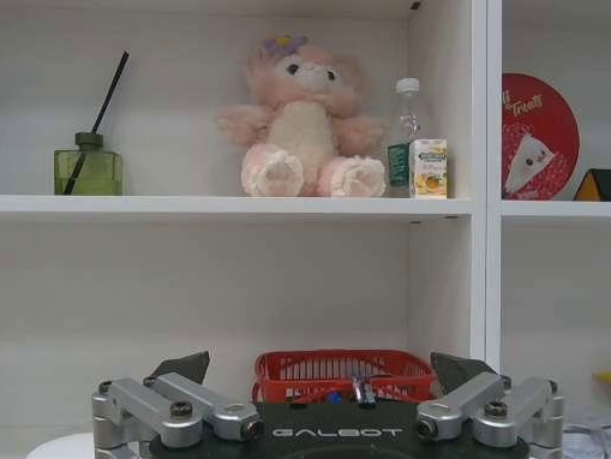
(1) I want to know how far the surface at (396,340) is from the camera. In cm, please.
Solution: 77.2
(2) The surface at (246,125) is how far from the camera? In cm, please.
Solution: 65.3
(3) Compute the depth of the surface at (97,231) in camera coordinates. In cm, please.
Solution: 72.9
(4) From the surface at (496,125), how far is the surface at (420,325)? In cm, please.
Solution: 31.3
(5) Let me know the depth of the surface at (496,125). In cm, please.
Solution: 55.9
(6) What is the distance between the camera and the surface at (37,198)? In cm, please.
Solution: 42.4
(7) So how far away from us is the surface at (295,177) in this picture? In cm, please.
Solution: 56.3
